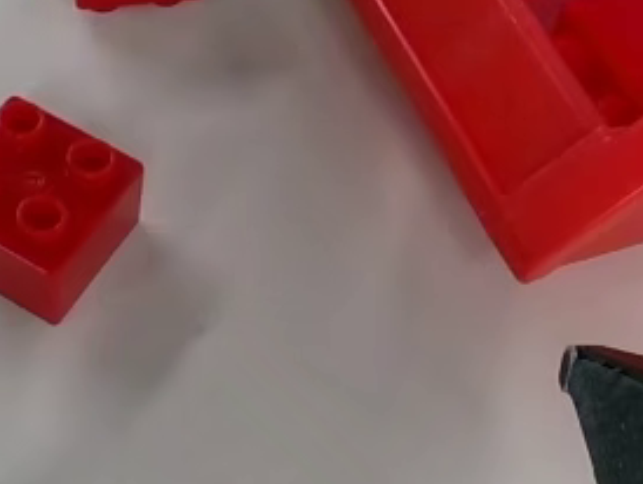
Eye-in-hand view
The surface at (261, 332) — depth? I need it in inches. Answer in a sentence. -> The surface at (261, 332) sits about 7.6 inches away.
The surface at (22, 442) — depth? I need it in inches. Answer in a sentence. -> The surface at (22, 442) sits about 6.7 inches away.
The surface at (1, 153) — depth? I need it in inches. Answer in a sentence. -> The surface at (1, 153) sits about 6.9 inches away.
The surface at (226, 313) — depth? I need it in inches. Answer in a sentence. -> The surface at (226, 313) sits about 7.6 inches away.
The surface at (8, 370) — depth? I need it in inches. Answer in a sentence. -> The surface at (8, 370) sits about 7.0 inches away.
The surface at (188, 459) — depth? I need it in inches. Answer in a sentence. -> The surface at (188, 459) sits about 6.9 inches away.
